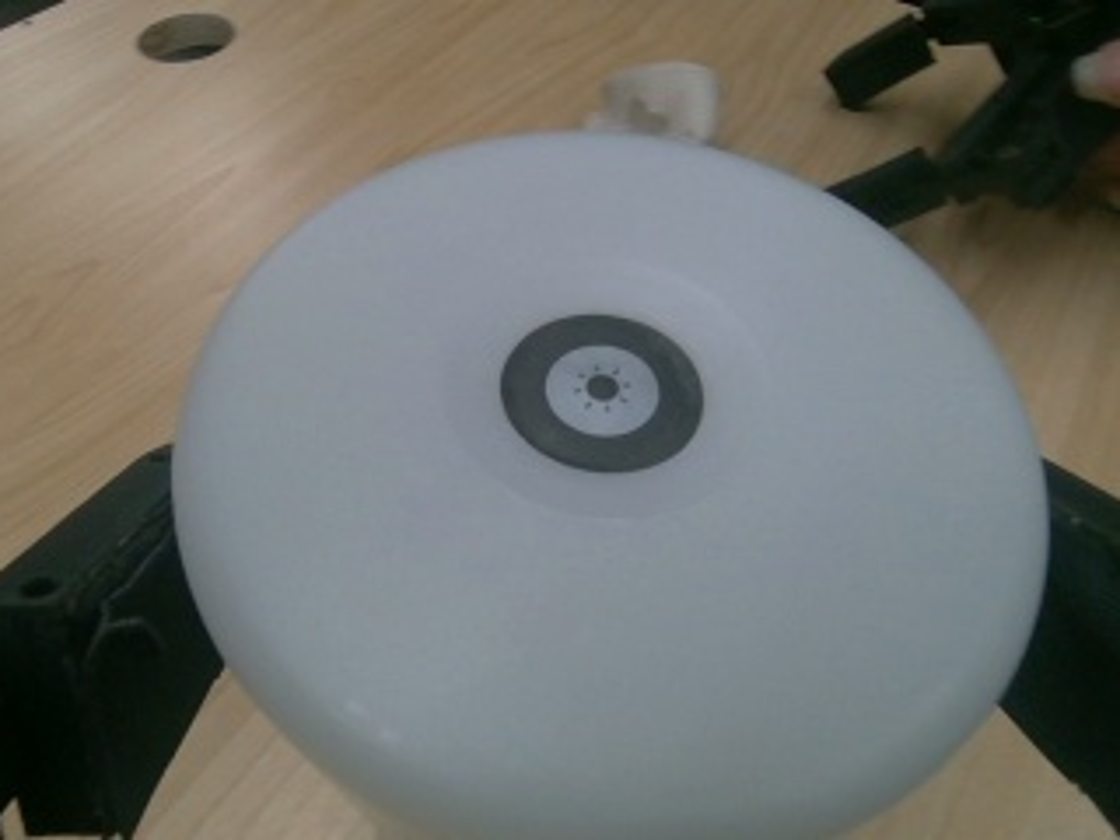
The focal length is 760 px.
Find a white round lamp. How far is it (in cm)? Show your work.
Location: (607, 481)
Opposite edges: (176, 486), (1041, 486)
Size in pixels = 1041 - 176 = 865 px
True size: about 7.5 cm
Depth = focal length * true size / size in pixels = 760 * 7.5 / 865 = 6.6 cm
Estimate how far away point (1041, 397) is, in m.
0.254
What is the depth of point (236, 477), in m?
0.064
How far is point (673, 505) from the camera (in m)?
0.062
